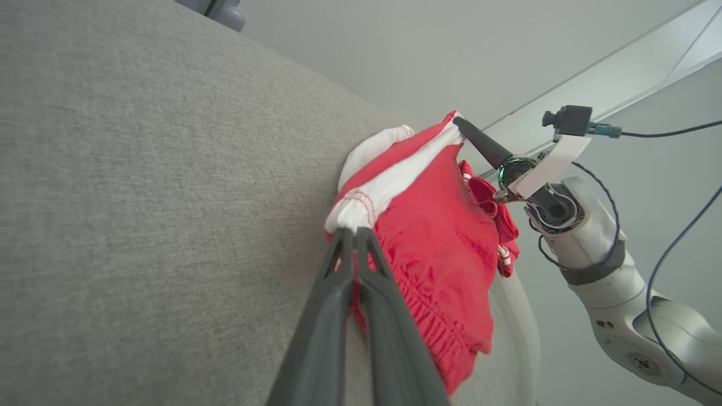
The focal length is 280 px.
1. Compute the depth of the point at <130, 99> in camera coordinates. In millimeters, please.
136 millimeters
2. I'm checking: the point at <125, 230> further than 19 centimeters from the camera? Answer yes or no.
No
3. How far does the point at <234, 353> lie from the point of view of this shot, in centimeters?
11.7 centimeters
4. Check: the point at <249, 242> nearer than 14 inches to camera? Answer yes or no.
Yes
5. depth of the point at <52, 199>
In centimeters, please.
9.3 centimeters
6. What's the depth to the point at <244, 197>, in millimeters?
162 millimeters
